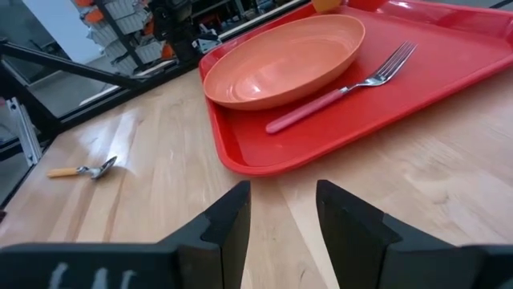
With respect to the fingers, the fork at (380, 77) is located on the right.
The tray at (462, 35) is positioned to the gripper's right.
Measured along the approach axis, the fingertips are short of the fork by 8.5 inches.
The up/down offset of the fork from the tool axis, in the gripper frame, is 1.0 inches up.
The tray sits 12.3 inches from the camera.
